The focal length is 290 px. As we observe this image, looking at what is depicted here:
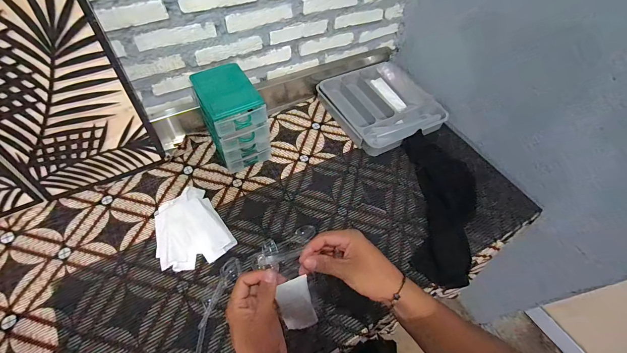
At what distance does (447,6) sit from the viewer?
0.949 metres

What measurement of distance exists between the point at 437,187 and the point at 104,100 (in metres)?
0.869

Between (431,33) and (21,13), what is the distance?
1077 mm

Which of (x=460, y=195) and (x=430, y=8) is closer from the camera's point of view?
(x=460, y=195)

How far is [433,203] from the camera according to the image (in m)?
0.802

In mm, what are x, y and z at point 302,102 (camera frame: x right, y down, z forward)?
(-39, -257, 1017)

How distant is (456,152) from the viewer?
0.911 meters

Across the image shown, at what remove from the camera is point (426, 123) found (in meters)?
0.920

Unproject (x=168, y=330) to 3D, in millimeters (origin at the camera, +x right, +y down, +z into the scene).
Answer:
(-298, 315, 598)

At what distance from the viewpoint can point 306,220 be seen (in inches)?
29.78

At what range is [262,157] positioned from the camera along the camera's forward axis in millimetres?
839

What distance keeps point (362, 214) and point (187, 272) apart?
17.58 inches

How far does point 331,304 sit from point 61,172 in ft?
2.374

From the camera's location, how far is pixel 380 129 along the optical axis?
0.910 m

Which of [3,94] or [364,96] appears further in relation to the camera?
[364,96]

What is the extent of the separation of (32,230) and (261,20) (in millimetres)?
768

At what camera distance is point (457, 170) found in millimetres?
865

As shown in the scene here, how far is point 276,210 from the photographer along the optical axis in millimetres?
773

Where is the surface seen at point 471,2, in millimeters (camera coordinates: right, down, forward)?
(487, -537, 904)

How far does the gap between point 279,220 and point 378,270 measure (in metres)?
0.419

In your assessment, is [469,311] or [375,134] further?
[469,311]

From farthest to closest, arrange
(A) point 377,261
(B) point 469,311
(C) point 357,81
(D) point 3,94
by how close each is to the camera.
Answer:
(B) point 469,311 → (C) point 357,81 → (D) point 3,94 → (A) point 377,261

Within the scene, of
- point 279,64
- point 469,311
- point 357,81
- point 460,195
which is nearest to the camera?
point 460,195
